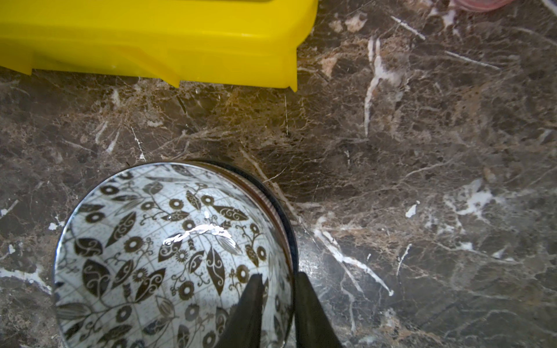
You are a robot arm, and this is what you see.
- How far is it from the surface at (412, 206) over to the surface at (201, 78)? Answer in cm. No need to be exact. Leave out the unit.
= 20
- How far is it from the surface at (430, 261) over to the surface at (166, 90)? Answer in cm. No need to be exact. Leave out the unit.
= 27
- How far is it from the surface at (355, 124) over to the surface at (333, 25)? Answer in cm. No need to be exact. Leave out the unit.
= 8
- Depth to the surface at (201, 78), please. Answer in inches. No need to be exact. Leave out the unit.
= 6
